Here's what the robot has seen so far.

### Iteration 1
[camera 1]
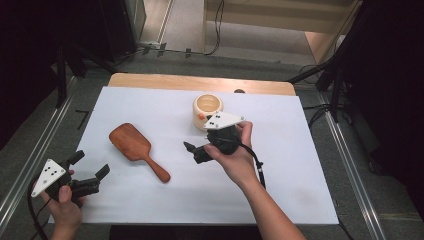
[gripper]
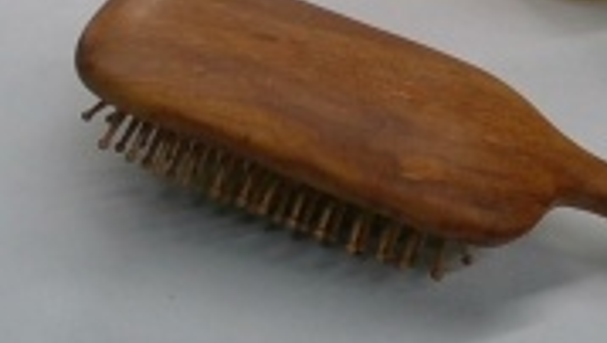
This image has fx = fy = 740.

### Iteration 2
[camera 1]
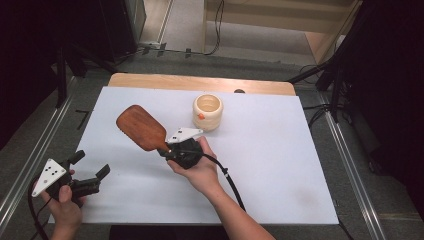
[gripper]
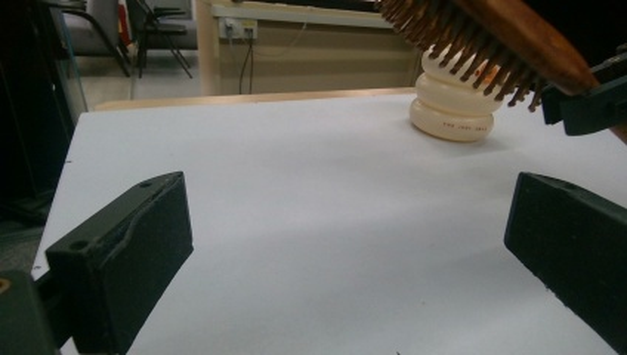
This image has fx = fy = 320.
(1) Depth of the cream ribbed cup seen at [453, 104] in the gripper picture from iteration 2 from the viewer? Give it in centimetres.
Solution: 36.3 centimetres
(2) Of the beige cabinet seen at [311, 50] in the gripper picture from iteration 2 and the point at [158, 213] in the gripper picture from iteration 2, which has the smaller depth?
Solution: The point at [158, 213] in the gripper picture from iteration 2
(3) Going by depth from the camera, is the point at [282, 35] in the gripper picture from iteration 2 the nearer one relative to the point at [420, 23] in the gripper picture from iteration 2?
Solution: No
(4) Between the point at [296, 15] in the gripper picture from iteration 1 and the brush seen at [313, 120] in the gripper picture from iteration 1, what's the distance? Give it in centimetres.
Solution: 4.5 centimetres
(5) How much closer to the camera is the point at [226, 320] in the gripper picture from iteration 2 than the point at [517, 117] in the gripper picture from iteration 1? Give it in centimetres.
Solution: 5.2 centimetres
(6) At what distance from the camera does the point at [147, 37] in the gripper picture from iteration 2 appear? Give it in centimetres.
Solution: 304.8 centimetres
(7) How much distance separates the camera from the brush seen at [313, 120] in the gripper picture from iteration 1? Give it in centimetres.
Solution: 18.2 centimetres
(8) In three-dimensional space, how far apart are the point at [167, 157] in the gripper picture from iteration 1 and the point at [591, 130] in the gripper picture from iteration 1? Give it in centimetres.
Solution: 17.1 centimetres
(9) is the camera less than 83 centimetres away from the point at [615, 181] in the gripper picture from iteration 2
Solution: Yes
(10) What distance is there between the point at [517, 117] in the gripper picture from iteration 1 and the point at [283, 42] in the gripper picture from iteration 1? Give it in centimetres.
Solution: 6.8 centimetres
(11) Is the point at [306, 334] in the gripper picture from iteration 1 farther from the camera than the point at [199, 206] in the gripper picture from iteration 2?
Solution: No
